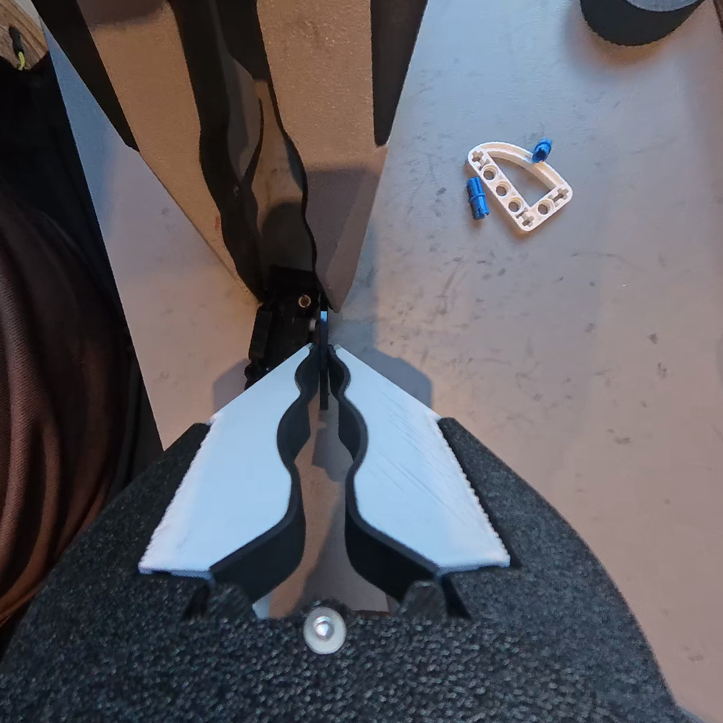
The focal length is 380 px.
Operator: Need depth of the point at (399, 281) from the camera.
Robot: ~16.4 cm
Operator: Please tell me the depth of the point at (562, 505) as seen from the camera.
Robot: ~16.4 cm
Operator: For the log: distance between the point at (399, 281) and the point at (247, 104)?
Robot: ~8.6 cm
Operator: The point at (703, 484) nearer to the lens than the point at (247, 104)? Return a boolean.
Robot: false
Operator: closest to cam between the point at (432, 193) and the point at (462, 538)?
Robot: the point at (462, 538)
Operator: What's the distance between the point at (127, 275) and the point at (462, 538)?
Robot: ~16.8 cm
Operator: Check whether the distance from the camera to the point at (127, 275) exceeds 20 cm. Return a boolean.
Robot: false
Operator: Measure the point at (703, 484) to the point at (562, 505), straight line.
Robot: ~5.5 cm
